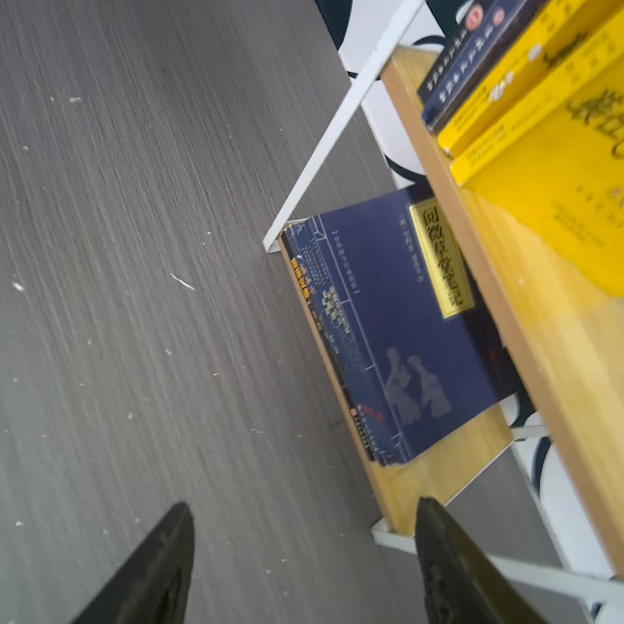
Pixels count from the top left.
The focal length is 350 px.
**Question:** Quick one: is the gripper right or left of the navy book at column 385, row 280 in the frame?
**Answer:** left

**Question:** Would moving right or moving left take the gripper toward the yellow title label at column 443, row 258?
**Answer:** right

